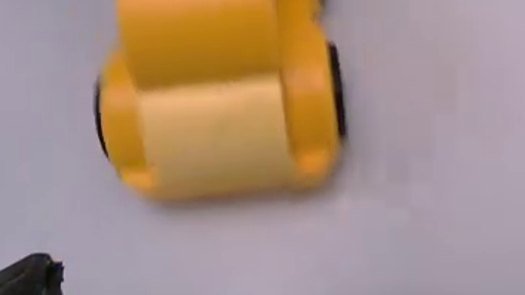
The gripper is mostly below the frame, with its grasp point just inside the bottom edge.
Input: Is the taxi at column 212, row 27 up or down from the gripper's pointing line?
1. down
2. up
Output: 2
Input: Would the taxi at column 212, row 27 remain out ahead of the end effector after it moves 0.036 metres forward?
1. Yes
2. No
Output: 1
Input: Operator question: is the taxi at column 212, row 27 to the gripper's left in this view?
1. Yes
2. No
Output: 1
